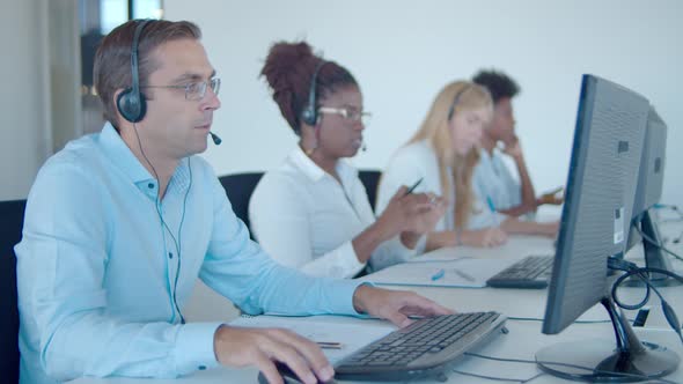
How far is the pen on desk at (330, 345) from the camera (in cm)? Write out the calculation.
Endpoints: (316, 343), (342, 345)
Real span ≈ 3.8 cm
Span in the image = √((342 - 316)² + (345 - 343)²) = 26 px
Focal length ≈ 780 px
Depth = focal length × real span / span in the image = 780 × 3.8 / 26 = 114.0 cm
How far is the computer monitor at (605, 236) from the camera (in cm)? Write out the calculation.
Endpoints: (640, 93), (592, 383)
Real span ≈ 35.4 cm
Span in the image = √((640 - 592)² + (383 - 93)²) = 294 px
Depth = focal length × real span / span in the image = 780 × 35.4 / 294 = 93.9 cm
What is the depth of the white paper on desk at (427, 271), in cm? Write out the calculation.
Endpoints: (362, 278), (511, 263)
Real span ≈ 35.0 cm
Span in the image = √((511 - 362)² + (278 - 263)²) = 150 px
Depth = focal length × real span / span in the image = 780 × 35.0 / 150 = 182.0 cm
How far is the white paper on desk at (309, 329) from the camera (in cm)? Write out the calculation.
Endpoints: (230, 322), (392, 331)
Real span ≈ 26.1 cm
Span in the image = √((392 - 230)² + (331 - 322)²) = 162 px
Depth = focal length × real span / span in the image = 780 × 26.1 / 162 = 125.7 cm
